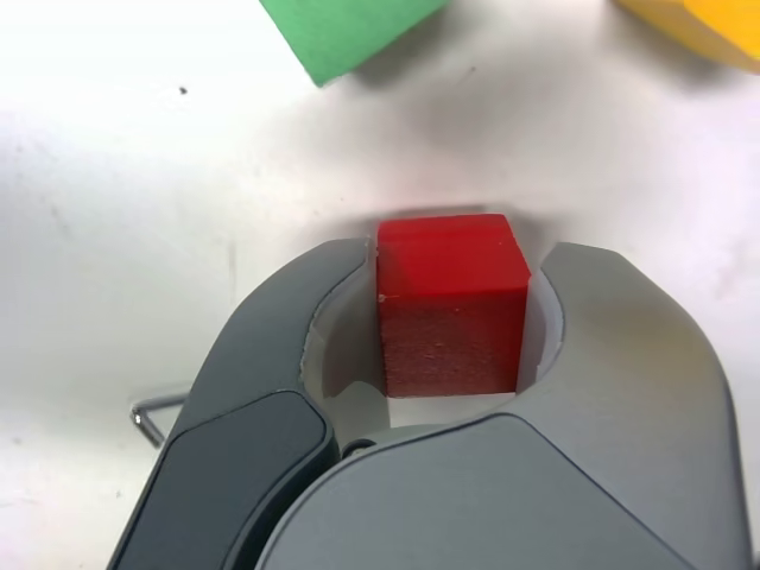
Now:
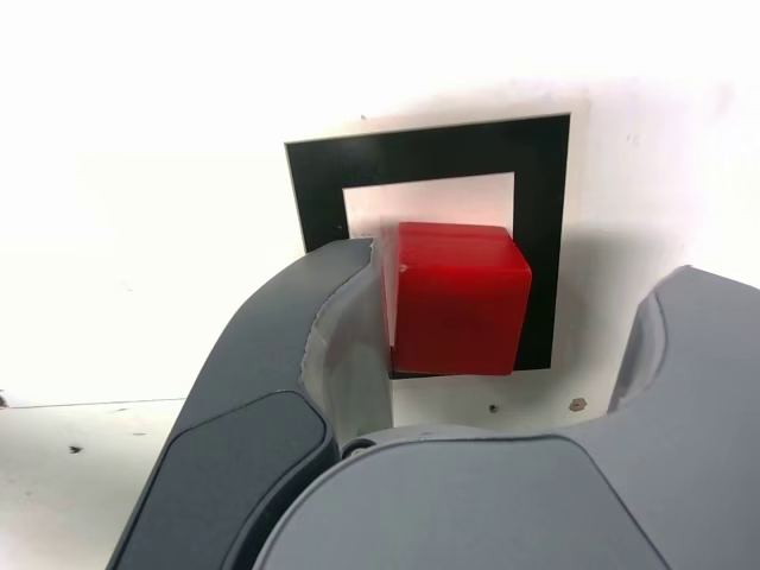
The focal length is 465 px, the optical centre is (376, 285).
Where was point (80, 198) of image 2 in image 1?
out of view
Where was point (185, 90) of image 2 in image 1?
out of view
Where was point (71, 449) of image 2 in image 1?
out of view
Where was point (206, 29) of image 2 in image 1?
out of view
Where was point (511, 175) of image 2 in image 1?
out of view
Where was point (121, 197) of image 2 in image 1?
out of view
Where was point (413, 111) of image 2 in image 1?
out of view
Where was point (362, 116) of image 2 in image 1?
out of view
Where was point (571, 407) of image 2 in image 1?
out of view
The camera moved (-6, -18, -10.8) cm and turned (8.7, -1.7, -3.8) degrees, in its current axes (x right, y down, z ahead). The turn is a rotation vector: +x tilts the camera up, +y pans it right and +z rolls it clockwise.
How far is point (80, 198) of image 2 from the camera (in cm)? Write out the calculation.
Same point in image 1: out of view, so can't triangulate
Depth by eye: about 17.4 cm
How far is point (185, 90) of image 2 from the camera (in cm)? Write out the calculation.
Same point in image 1: out of view, so can't triangulate
Depth by eye: about 15.5 cm
